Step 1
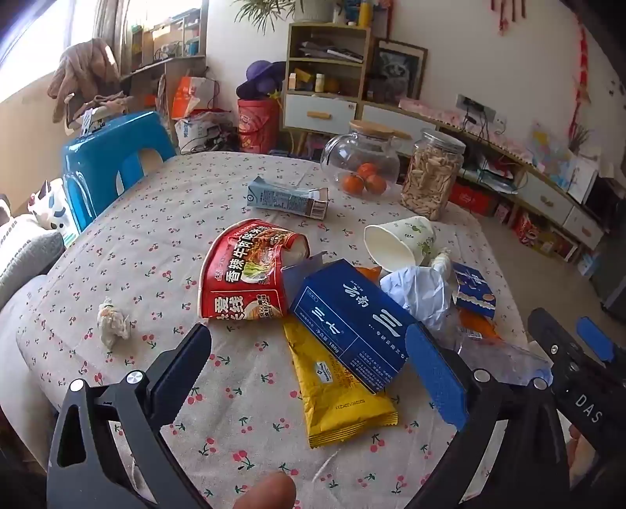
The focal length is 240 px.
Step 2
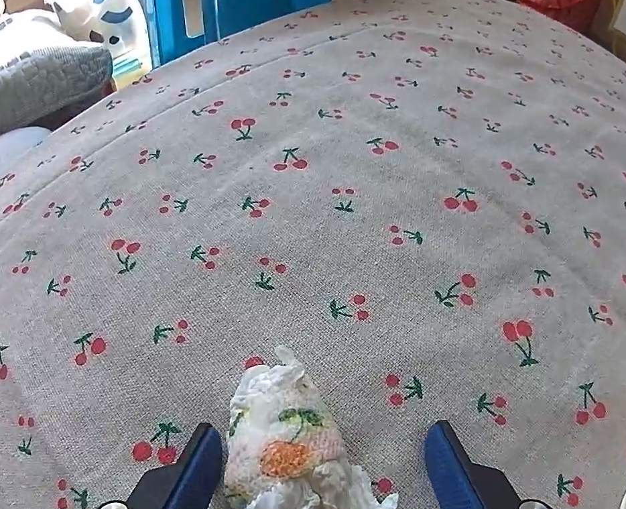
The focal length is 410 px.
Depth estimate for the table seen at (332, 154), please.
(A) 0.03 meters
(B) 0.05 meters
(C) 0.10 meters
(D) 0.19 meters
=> D
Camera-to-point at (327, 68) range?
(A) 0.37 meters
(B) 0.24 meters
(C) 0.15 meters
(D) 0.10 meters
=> B
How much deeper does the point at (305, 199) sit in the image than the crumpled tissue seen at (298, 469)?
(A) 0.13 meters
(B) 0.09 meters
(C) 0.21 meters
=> B
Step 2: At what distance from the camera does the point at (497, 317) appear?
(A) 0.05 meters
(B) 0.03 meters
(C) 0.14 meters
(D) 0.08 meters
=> C
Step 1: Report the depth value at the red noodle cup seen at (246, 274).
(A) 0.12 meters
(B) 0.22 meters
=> B
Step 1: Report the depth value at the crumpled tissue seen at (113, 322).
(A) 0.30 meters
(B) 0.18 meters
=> B
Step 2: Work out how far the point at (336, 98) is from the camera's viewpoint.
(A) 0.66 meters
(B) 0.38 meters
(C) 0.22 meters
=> C
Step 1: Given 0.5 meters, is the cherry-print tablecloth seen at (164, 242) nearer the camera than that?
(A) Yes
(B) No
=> A
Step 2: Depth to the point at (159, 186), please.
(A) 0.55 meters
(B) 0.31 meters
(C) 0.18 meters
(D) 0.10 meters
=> C
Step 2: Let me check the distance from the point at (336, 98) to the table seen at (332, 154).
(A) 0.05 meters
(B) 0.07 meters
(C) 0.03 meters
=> A
